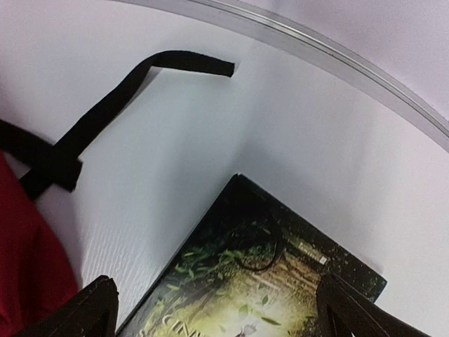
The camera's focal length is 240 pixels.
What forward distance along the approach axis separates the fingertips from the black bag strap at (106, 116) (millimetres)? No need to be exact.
107
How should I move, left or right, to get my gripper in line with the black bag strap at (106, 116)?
left
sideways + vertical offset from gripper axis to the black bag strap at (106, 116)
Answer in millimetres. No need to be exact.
left 88, up 49
